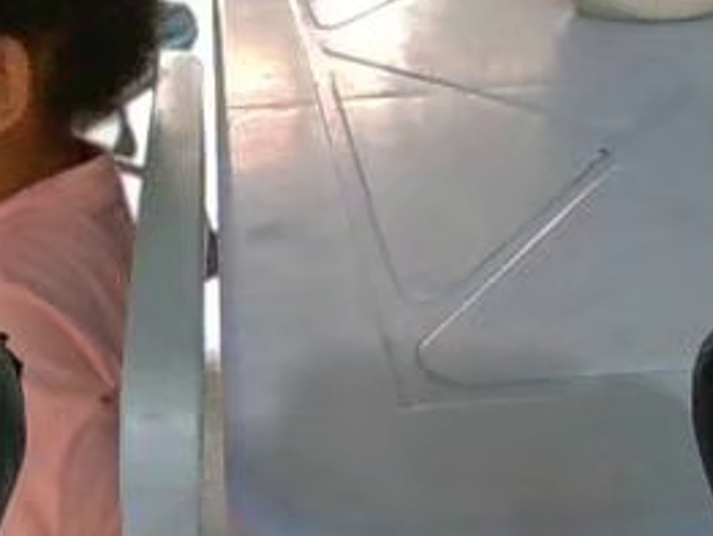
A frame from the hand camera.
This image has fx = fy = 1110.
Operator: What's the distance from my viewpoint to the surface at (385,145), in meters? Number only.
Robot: 0.26
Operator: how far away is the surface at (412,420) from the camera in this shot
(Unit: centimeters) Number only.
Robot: 17
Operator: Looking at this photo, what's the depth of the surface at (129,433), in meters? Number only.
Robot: 0.37
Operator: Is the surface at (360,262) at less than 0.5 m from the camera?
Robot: Yep
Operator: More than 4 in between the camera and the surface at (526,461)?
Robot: Yep
